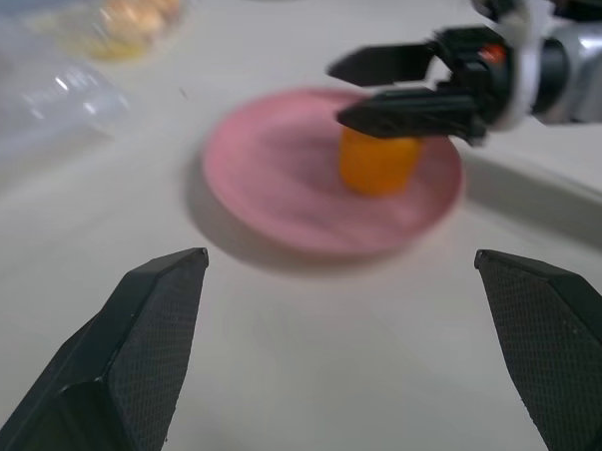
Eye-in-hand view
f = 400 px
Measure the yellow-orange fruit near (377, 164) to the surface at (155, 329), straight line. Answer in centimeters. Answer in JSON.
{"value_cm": 22.8}

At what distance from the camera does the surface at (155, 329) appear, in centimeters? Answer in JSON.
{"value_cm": 6.9}

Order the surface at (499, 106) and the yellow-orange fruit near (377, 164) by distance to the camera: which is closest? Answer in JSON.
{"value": "surface at (499, 106)"}

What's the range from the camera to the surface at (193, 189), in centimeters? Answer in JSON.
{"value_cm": 30.3}

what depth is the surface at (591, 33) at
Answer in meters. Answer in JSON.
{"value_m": 0.217}

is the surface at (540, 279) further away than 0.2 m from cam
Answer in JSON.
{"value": false}

